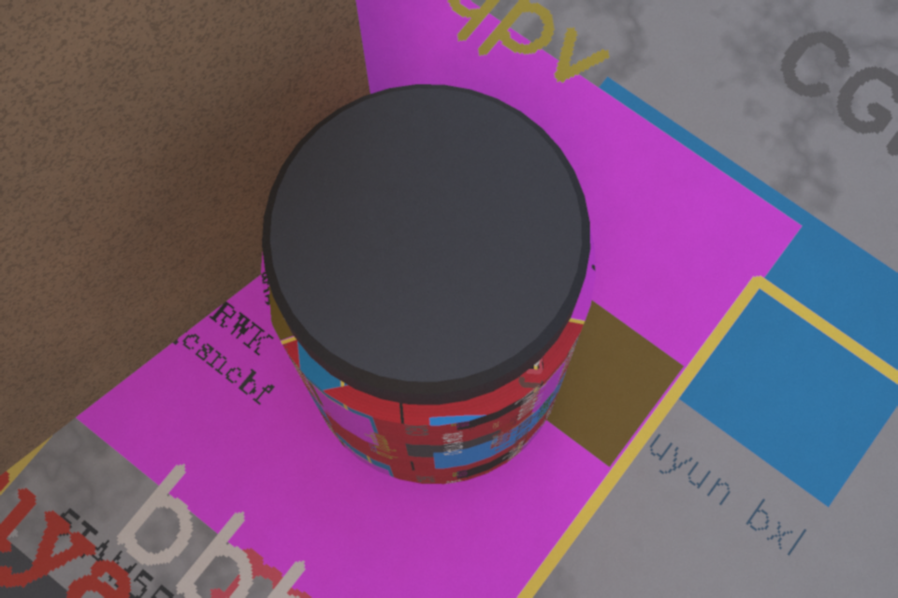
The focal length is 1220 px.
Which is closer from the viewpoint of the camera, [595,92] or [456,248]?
[456,248]

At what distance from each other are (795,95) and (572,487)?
142 mm

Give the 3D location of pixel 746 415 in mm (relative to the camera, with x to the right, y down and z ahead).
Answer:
(86, 34, 352)

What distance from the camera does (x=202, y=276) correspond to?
1.102 ft

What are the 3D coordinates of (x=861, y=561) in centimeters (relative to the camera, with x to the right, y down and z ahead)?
(11.5, 7.3, 34.0)

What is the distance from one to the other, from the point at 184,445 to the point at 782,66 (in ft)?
0.71

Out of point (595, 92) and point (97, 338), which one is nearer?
point (97, 338)

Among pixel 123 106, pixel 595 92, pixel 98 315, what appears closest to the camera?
pixel 123 106

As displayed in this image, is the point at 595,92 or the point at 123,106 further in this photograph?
the point at 595,92

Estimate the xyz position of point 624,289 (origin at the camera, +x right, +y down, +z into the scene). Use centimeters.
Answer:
(5.2, -0.3, 36.3)

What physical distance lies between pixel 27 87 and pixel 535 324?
0.342 feet

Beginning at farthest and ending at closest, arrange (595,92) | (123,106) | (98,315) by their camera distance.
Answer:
(595,92)
(98,315)
(123,106)

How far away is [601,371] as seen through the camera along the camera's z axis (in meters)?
0.36

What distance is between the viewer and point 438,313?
0.793 feet

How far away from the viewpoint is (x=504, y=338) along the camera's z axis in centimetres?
24.0

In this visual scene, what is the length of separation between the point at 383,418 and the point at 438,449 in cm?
3.3

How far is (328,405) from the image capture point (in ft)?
0.91

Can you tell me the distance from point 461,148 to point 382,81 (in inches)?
5.46

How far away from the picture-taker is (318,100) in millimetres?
299

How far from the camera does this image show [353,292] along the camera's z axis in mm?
243

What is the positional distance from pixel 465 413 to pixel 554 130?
5.83 inches

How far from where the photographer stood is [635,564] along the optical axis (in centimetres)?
34.0

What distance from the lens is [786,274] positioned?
0.36 m
